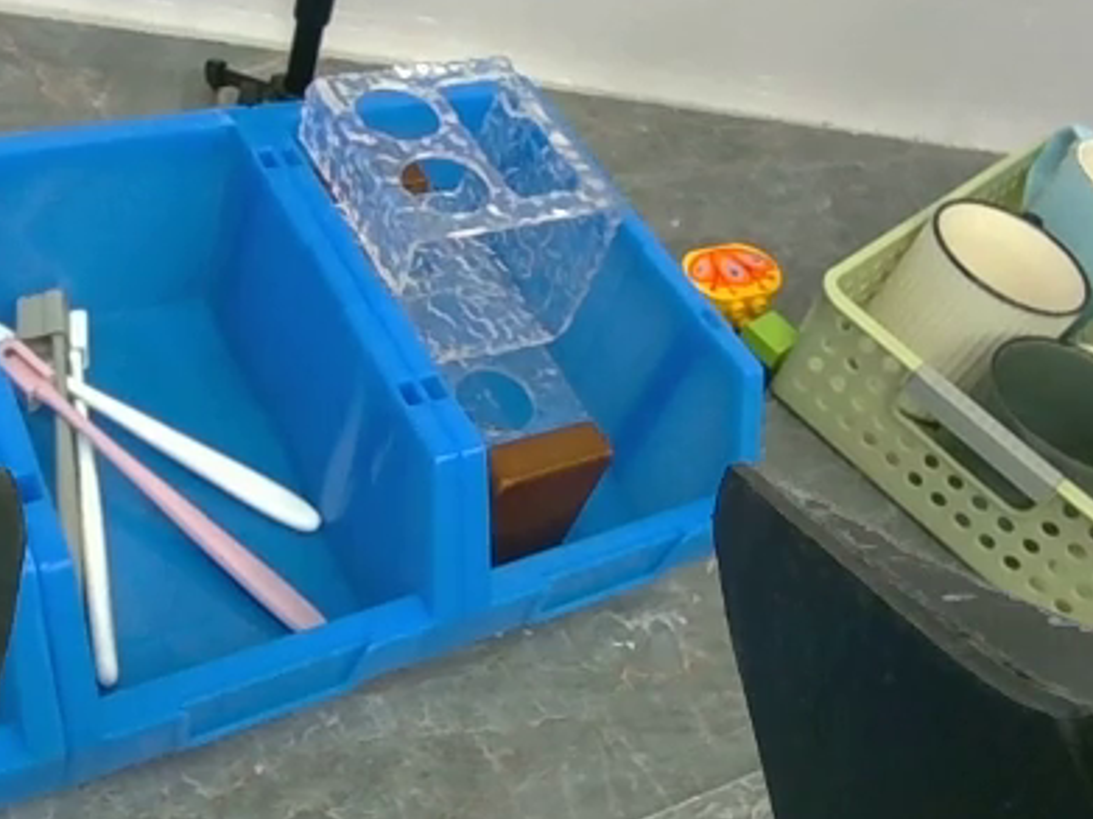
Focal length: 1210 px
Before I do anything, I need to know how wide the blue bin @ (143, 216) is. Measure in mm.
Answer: 148 mm
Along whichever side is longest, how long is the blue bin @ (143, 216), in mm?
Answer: 249 mm
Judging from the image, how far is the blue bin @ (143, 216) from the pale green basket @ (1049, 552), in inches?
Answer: 17.6 in
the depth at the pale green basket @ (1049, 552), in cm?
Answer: 55.8 cm
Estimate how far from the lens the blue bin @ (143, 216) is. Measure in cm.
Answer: 54.9 cm
